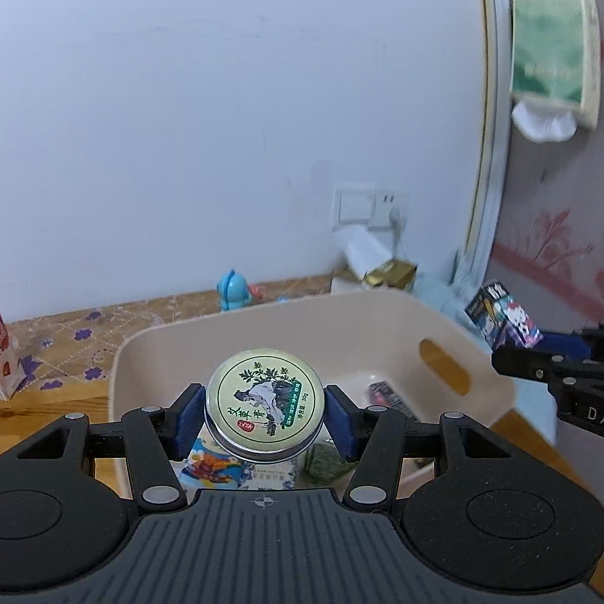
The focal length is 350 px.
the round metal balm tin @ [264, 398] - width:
5 centimeters
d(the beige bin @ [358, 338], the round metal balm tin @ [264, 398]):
28 centimeters
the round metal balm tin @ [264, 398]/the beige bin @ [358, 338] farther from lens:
The beige bin
